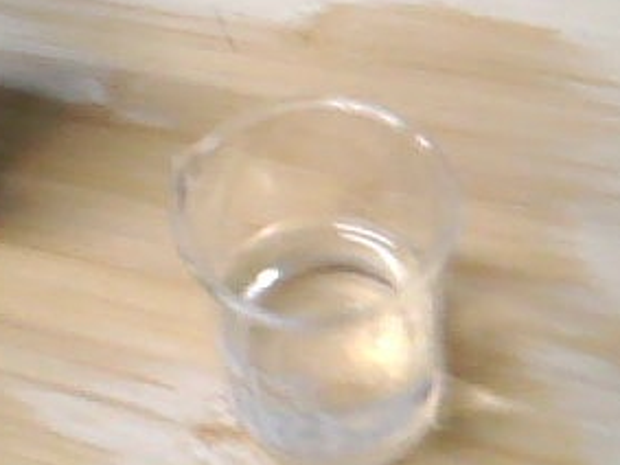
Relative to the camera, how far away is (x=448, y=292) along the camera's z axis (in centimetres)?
24.1

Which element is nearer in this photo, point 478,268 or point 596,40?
point 478,268

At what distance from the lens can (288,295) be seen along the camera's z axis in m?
0.23

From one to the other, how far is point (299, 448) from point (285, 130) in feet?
0.20

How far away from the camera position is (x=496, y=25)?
0.958ft

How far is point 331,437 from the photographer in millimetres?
216

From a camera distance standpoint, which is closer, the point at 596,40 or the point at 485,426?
the point at 485,426

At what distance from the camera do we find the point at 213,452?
8.74 inches

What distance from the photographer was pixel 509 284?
0.791 ft

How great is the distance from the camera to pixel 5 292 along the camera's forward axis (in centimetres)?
24.9

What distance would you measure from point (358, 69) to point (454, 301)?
7.7 centimetres

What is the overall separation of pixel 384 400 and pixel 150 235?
73mm

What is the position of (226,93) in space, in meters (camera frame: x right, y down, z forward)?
(-0.022, -0.037, 0.283)

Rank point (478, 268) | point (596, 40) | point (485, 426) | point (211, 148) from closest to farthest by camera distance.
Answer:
point (211, 148) < point (485, 426) < point (478, 268) < point (596, 40)

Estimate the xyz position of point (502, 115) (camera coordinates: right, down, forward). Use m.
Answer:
(0.049, -0.030, 0.272)

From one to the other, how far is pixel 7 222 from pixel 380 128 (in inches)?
4.25

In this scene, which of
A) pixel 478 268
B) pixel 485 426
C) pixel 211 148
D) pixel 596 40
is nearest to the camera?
pixel 211 148

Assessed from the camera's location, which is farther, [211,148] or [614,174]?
[614,174]

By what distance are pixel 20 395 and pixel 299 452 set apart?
61 millimetres

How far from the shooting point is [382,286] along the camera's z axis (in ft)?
0.76

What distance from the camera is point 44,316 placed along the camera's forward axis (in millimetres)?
244

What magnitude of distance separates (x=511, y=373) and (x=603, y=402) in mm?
19

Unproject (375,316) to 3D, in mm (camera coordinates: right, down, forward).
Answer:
(12, 15, 198)
